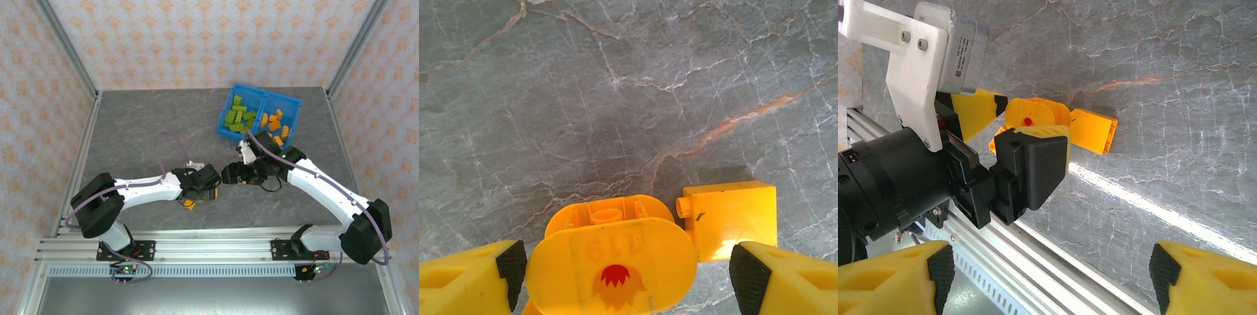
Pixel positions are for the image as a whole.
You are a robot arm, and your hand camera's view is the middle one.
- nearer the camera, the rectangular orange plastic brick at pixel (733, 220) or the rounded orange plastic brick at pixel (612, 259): the rounded orange plastic brick
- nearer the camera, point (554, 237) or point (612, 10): point (554, 237)
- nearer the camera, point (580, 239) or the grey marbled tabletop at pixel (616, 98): point (580, 239)
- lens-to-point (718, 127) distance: 12.5 cm
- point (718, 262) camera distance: 13.1 cm
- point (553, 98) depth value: 11.8 cm
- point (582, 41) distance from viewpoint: 11.7 cm
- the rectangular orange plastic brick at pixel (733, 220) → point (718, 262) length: 3.1 cm
